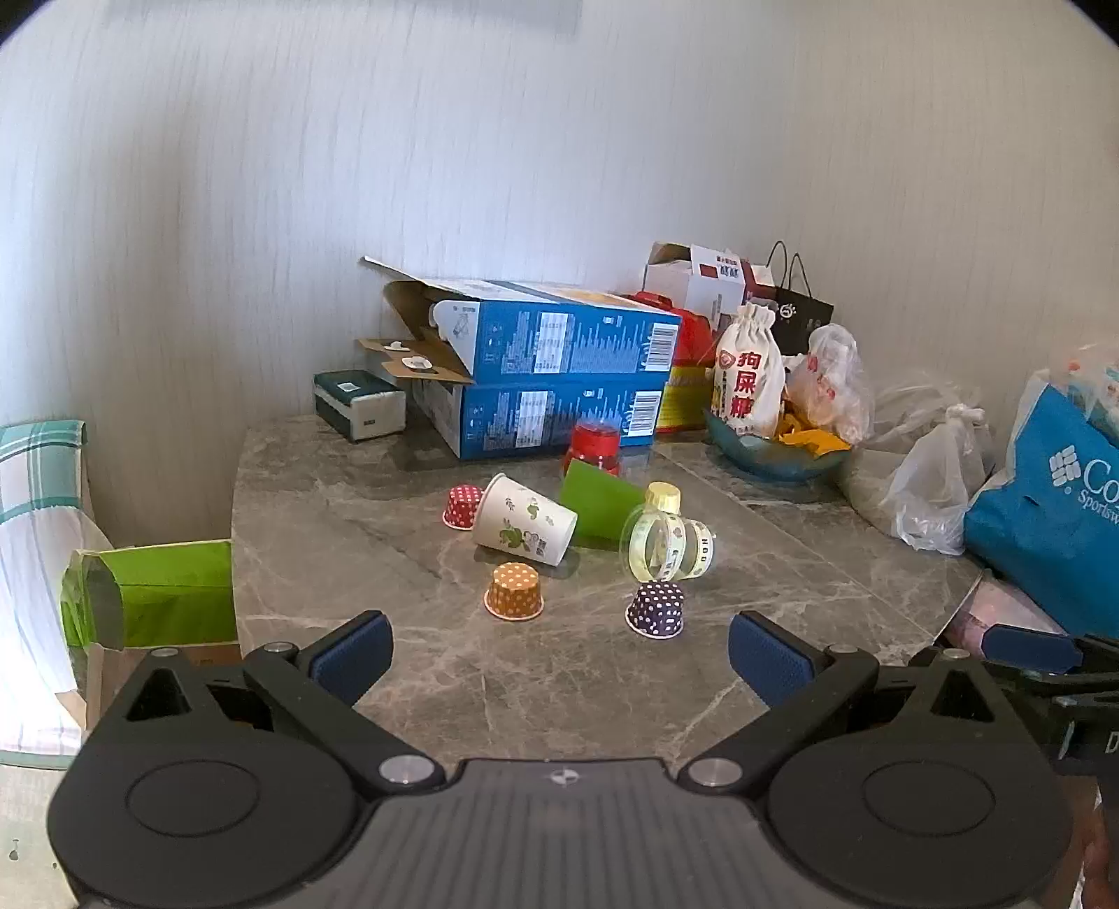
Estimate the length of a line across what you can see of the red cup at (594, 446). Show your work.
True size ≈ 6.1 cm
Endpoints: (569, 446), (620, 446)
Size in the image = 620 - 569 = 51 px
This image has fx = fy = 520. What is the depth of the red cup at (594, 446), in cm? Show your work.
Distance from the camera = focal length × true size / size in the image = 520 × 6.1 / 51 = 62.2 cm
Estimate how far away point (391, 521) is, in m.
0.514
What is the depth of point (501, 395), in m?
0.634
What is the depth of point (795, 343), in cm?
103.5
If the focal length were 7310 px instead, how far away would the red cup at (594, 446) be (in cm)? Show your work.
Distance from the camera = focal length × true size / size in the image = 7310 × 6.1 / 51 = 874.3 cm
